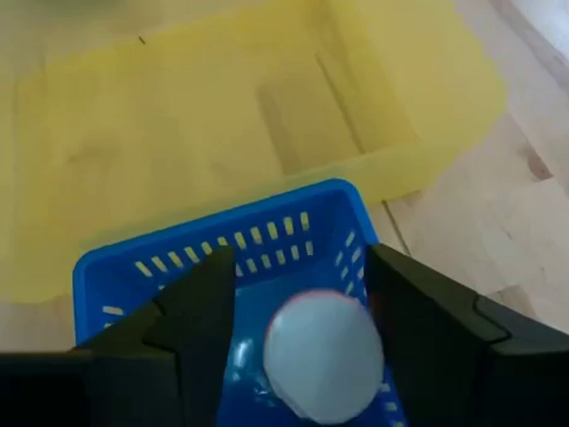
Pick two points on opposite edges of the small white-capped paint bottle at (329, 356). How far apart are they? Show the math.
Actual size: about 2.7 cm
Edge pixels: (264, 356), (382, 356)
Size in pixels = 382 - 264 = 118 px
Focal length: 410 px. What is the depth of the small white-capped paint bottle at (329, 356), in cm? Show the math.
Distance from the camera = focal length * actual size / size in pixels = 410 * 2.7 / 118 = 9.4 cm
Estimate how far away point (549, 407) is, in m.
0.05
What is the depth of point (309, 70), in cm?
25.5
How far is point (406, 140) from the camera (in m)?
0.23
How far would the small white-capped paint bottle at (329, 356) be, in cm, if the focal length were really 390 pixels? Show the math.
Distance from the camera = focal length * actual size / size in pixels = 390 * 2.7 / 118 = 8.9 cm
